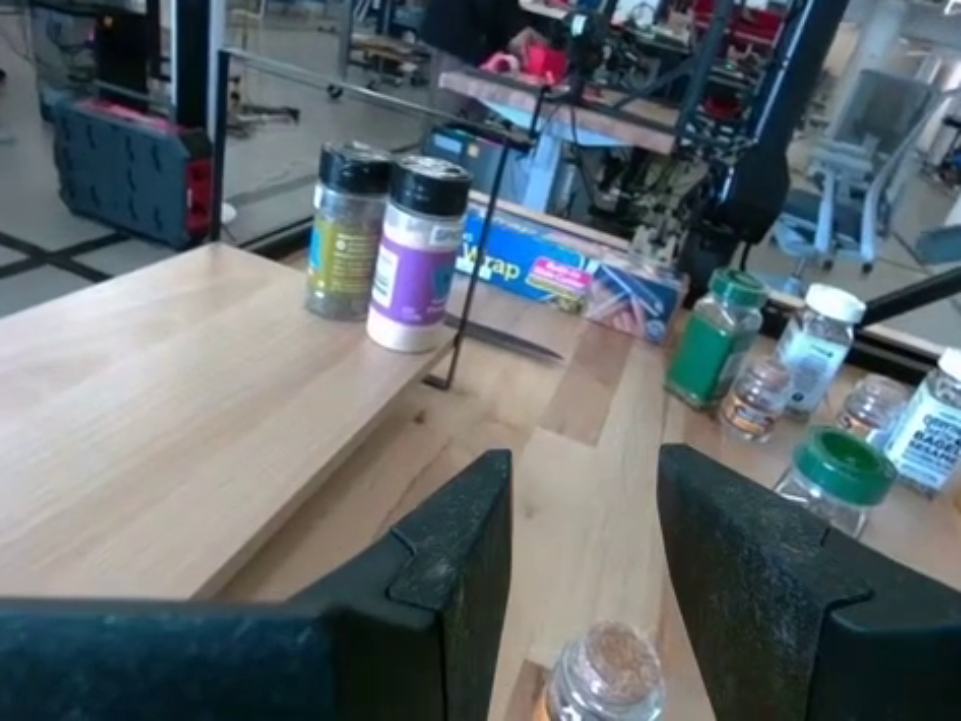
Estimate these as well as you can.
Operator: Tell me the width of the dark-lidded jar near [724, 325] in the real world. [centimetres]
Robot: About 4.9 centimetres
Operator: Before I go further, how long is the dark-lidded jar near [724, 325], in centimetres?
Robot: About 10.8 centimetres
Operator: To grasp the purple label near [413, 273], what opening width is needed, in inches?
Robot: About 1.8 inches
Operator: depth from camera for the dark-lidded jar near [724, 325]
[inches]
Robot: About 19.4 inches
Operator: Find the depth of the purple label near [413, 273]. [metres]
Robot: About 0.387 metres
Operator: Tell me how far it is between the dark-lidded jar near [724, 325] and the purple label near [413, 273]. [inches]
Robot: About 9.5 inches
